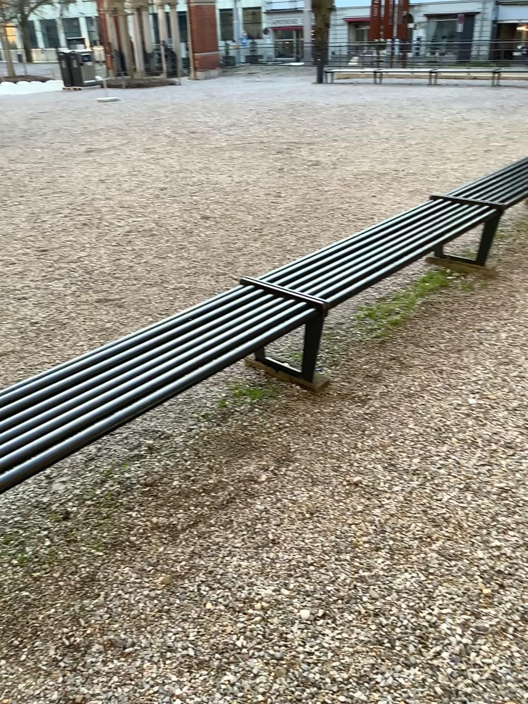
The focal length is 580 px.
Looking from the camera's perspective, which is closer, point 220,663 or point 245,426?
point 220,663

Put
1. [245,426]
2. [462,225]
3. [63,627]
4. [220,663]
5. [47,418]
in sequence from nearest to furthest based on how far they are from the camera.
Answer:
[220,663], [63,627], [47,418], [245,426], [462,225]

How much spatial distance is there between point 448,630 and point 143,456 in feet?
4.46

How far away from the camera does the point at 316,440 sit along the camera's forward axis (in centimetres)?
256

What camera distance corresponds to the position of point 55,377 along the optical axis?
218cm

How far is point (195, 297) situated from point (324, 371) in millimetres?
1397

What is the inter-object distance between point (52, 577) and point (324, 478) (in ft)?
3.45

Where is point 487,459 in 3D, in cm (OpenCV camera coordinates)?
(91, 47, 237)

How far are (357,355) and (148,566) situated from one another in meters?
1.71

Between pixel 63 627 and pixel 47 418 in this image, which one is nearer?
pixel 63 627

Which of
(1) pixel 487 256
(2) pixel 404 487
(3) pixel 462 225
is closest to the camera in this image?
(2) pixel 404 487

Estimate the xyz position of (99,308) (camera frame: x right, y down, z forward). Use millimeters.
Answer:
(-1114, -247, 3961)

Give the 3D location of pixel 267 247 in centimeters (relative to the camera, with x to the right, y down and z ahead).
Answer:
(3, -79, 477)

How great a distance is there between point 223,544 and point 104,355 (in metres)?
0.90

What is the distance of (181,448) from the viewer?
2533 mm

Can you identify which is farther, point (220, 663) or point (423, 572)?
point (423, 572)

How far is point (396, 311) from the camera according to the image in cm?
369

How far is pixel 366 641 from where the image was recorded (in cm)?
169

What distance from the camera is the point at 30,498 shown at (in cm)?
230

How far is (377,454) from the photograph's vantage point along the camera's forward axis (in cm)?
245

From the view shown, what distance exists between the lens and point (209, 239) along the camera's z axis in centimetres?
495

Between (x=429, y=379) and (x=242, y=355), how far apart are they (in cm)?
107

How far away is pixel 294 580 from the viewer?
1.88m
